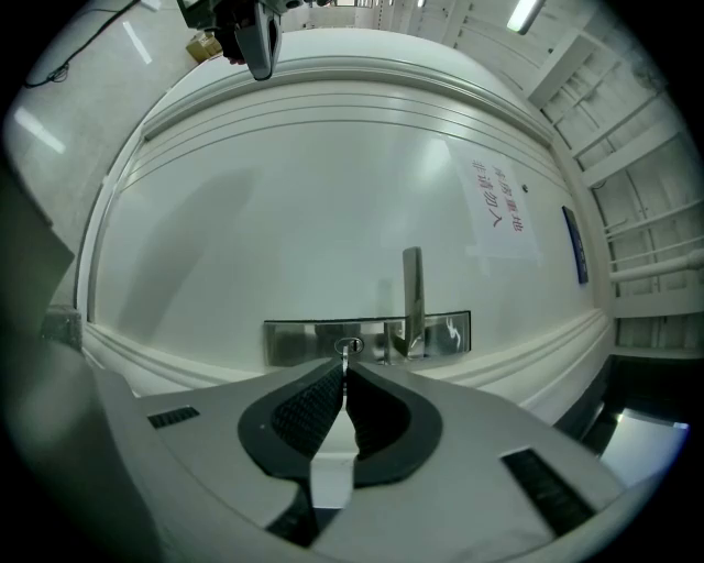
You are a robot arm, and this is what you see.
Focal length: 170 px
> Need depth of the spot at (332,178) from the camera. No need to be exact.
Roughly 27 cm from the viewpoint.
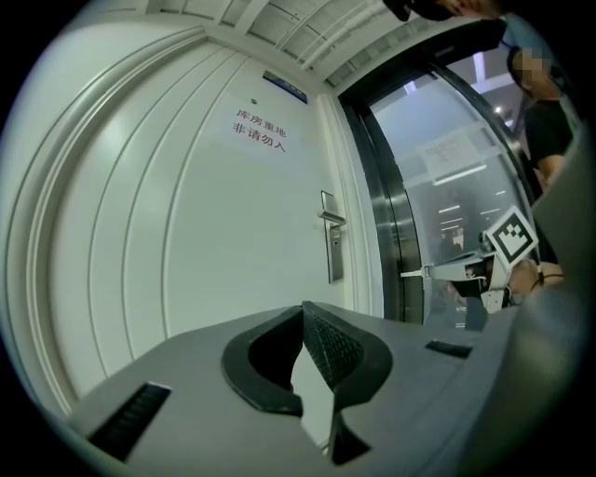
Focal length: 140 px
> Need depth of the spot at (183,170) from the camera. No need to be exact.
Roughly 24 cm from the viewpoint.
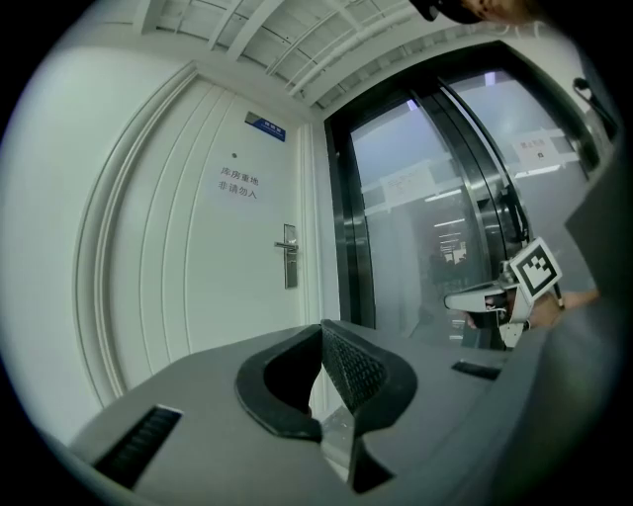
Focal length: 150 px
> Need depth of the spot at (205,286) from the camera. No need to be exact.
Roughly 46 cm from the viewpoint.
